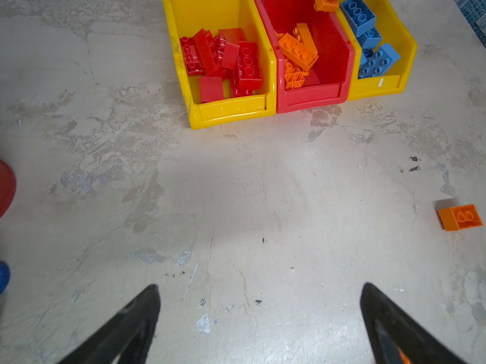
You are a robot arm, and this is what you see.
Interpolating halfway from the orange lego brick at pixel (460, 217) toward the blue brick at pixel (385, 57), is the new point to the left or right of where you started?
left

If this image is rotated 90 degrees counterclockwise, would the blue brick at pixel (385, 57) end up above or below the gripper?
above

Rotating the picture 90 degrees counterclockwise, which would sit farther left, the orange lego brick at pixel (460, 217) or the blue brick at pixel (385, 57)?
the blue brick

